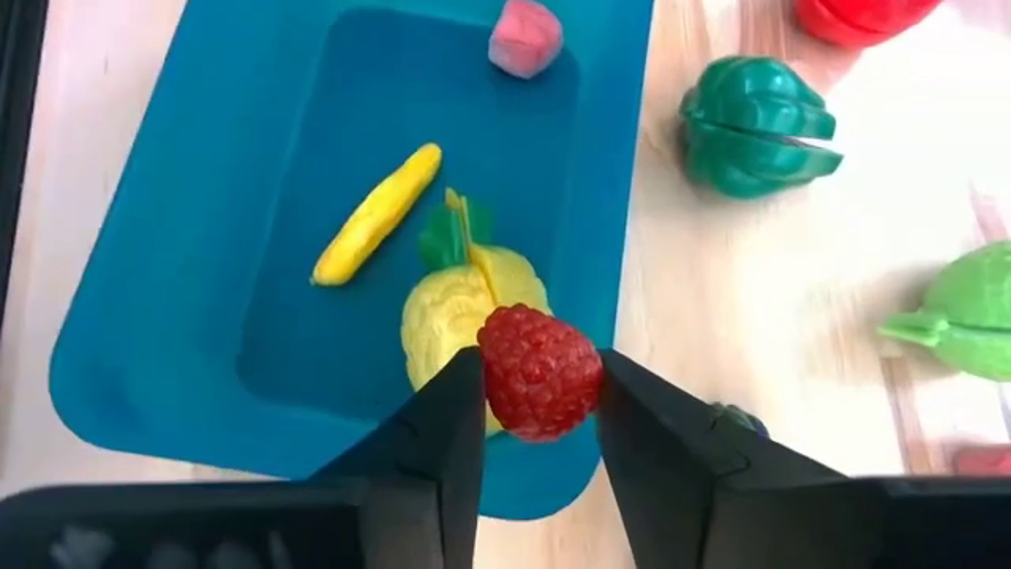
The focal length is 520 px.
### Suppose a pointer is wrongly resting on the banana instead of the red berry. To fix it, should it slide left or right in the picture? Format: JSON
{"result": "right"}

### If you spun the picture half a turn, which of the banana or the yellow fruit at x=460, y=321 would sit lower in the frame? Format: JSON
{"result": "the banana"}

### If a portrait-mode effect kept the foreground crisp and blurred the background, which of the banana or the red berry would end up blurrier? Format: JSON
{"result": "the banana"}

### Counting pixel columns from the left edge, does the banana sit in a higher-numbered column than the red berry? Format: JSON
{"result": "no"}

